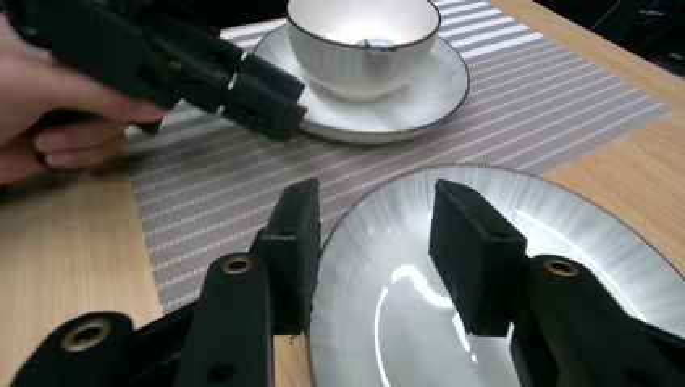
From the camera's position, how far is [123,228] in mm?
216

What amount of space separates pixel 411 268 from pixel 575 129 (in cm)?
21.7

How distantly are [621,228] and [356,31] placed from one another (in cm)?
24.4

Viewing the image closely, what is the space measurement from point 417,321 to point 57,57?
204 millimetres

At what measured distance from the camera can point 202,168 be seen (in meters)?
0.249

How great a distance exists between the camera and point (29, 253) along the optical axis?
0.663ft

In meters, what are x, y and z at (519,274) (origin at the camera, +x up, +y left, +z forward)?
(-0.017, -0.037, 0.072)

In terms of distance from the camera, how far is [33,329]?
0.176 metres

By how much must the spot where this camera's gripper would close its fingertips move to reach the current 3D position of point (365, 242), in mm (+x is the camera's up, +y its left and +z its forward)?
(-20, -4, 73)

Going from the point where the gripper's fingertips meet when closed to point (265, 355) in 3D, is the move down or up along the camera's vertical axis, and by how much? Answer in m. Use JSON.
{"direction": "down", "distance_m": 0.016}

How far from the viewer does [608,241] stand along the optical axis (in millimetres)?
185

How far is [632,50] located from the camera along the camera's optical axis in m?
1.419

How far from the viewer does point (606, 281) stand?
18.4 cm

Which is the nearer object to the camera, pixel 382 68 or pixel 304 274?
pixel 304 274

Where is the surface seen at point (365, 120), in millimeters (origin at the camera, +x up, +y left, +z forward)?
(58, -19, 282)

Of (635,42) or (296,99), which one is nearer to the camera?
(296,99)

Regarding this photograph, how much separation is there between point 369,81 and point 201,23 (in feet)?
0.370

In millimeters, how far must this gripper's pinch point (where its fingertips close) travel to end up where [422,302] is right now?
94

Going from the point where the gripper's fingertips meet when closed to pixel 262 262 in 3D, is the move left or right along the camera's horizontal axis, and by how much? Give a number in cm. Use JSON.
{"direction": "left", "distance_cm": 2.5}

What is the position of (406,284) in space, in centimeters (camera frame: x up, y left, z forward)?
(-4.9, -3.4, 18.7)

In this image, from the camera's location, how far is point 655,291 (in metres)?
0.169

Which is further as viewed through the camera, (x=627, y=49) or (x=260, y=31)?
(x=627, y=49)

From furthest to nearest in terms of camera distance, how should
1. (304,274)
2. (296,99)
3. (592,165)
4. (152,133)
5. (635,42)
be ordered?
1. (635,42)
2. (592,165)
3. (296,99)
4. (152,133)
5. (304,274)

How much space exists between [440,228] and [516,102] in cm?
27.6

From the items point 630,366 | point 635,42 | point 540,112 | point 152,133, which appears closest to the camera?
point 630,366

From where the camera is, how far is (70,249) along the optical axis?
0.673ft

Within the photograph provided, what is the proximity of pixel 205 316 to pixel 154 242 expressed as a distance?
0.180m
